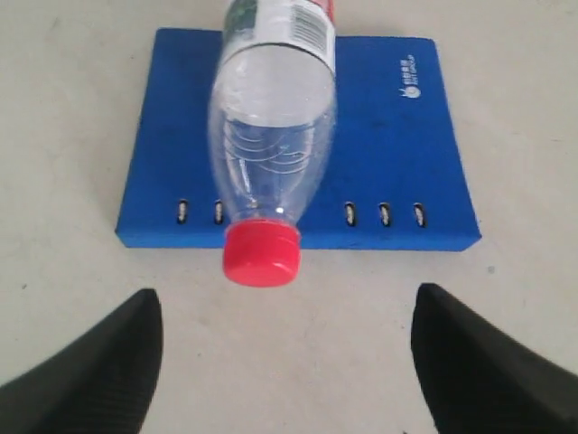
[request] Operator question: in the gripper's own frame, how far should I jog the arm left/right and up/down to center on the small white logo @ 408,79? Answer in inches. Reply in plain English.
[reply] The sideways and vertical offset from the gripper's axis to the small white logo @ 408,79 is 3.1in right and 1.8in up.
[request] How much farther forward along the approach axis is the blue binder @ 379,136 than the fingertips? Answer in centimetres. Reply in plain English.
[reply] Projected onto the approach axis, the distance from the fingertips to the blue binder @ 379,136 comes to 15.8cm.
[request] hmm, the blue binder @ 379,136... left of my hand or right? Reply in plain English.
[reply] Relative to my fingers, the blue binder @ 379,136 is on my right.
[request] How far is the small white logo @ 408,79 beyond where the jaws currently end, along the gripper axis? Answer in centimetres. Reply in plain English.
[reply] Only counting the approach direction, the small white logo @ 408,79 is forward of the fingertip plane by 19.3cm.
